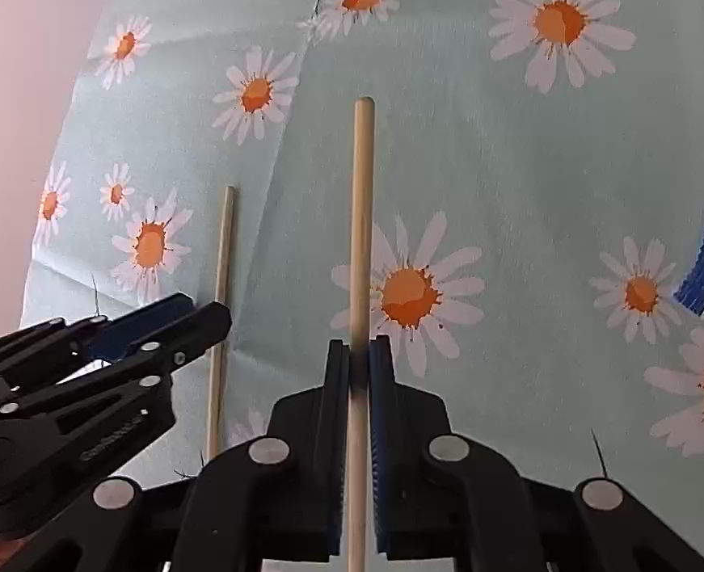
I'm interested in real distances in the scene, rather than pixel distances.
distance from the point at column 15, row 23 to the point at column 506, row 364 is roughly 1528 millimetres
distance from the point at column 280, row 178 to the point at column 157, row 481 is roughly 183 millimetres
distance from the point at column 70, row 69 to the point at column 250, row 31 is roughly 1388 millimetres
